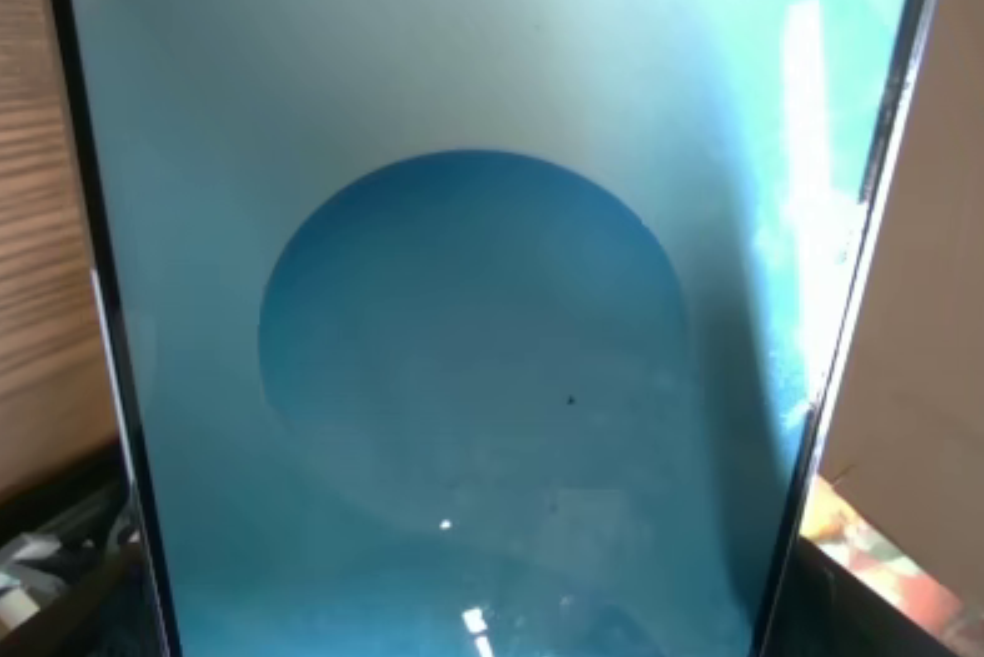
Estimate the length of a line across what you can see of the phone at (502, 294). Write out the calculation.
Real size ≈ 7.2 cm
Opposite edges: (98, 294), (855, 294)
Size in the image = 855 - 98 = 757 px
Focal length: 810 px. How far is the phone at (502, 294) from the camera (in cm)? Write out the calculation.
Distance = focal length * real size / size in the image = 810 * 7.2 / 757 = 7.7 cm
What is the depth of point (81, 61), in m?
0.07
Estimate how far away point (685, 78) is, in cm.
7.1
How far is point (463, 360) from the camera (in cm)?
8.1
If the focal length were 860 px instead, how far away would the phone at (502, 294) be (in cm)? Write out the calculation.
Distance = focal length * real size / size in the image = 860 * 7.2 / 757 = 8.2 cm
